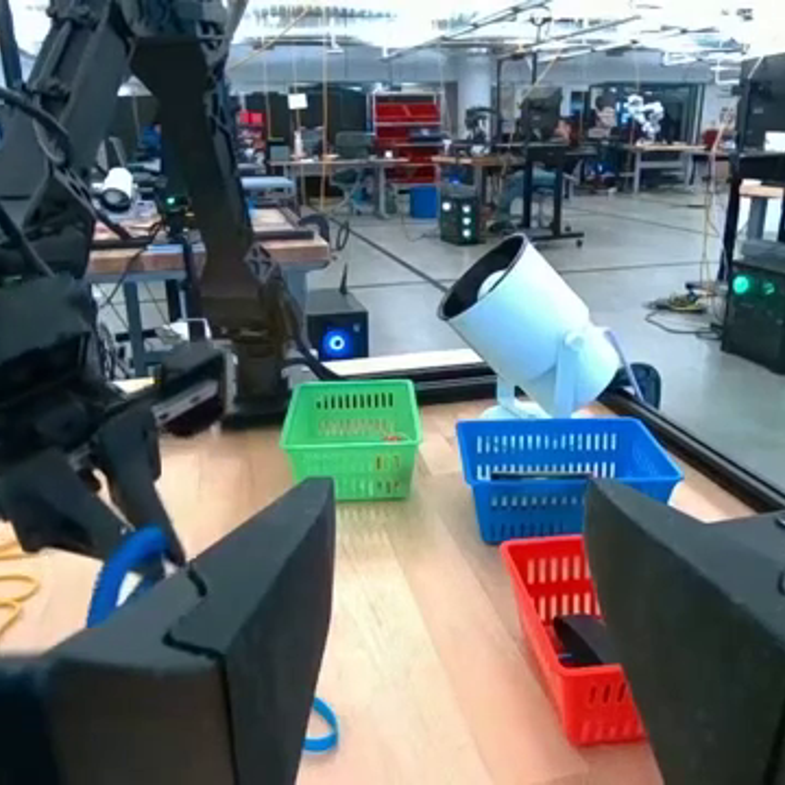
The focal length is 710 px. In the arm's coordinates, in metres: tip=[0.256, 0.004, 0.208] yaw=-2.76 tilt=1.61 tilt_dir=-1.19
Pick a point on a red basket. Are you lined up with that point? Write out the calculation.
Red basket: at (548, 568)
Where the gripper would land if lowered vertically: below the image
Gap right in the image ≈ 0.070 m
Gap up in the image ≈ 0.267 m
Image right, in the arm's axes = (cos(yaw), sin(yaw)) = (cos(-2.76), sin(-2.76)) = (-0.928, -0.372)
Image up, in the arm's axes = (-sin(yaw), cos(yaw)) = (0.372, -0.928)
Move = gap right × image right + gap up × image up = 0.070 × (-0.928, -0.372) + 0.267 × (0.372, -0.928) = (0.034, -0.274) m
Target = tip + move = (0.256, 0.004) + (0.034, -0.274) = (0.290, -0.270) m
Distance to move = √(0.034² + (-0.274)²) = 0.276 m
Lined up (within 0.02 m)? 0.276 ≥ 0.02, so no
